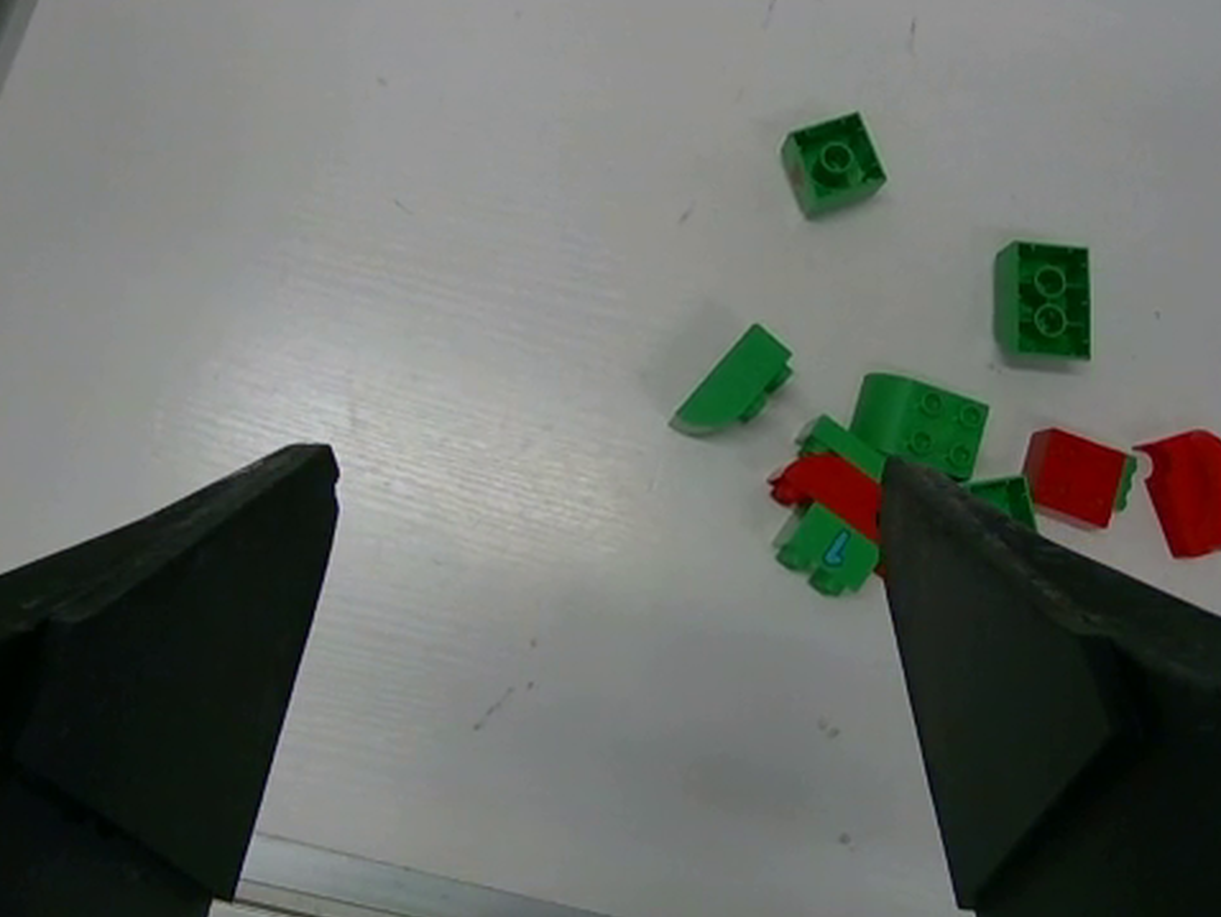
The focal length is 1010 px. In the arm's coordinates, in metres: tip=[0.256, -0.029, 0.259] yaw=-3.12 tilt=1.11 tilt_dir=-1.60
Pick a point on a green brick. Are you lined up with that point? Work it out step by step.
Green brick: at (821, 545)
Going straight down, the gripper lands at: (569, 552)
Offset right in the picture ≈ 0.091 m
Offset up in the picture ≈ 0.002 m
Picture right, in the arm's axes = (cos(yaw), sin(yaw)) = (cos(-3.12), sin(-3.12)) = (-1.000, -0.022)
Picture up, in the arm's axes = (-sin(yaw), cos(yaw)) = (0.022, -1.000)
Move = offset right × picture right + offset up × picture up = 0.091 × (-1.000, -0.022) + 0.002 × (0.022, -1.000) = (-0.091, -0.004) m
New position = tip + move = (0.256, -0.029) + (-0.091, -0.004) = (0.165, -0.033) m
Length of the move = √((-0.091)² + (-0.004)²) = 0.091 m
Lined up (within 0.02 m)? 0.091 ≥ 0.02, so no
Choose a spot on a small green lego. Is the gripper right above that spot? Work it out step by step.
Small green lego: at (752, 369)
Going straight down, the gripper lands at: (569, 552)
Offset right in the picture ≈ 0.066 m
Offset up in the picture ≈ 0.067 m
Picture right, in the arm's axes = (cos(yaw), sin(yaw)) = (cos(-3.12), sin(-3.12)) = (-1.000, -0.022)
Picture up, in the arm's axes = (-sin(yaw), cos(yaw)) = (0.022, -1.000)
Move = offset right × picture right + offset up × picture up = 0.066 × (-1.000, -0.022) + 0.067 × (0.022, -1.000) = (-0.065, -0.068) m
New position = tip + move = (0.256, -0.029) + (-0.065, -0.068) = (0.191, -0.097) m
Length of the move = √((-0.065)² + (-0.068)²) = 0.094 m
Lined up (within 0.02 m)? 0.094 ≥ 0.02, so no
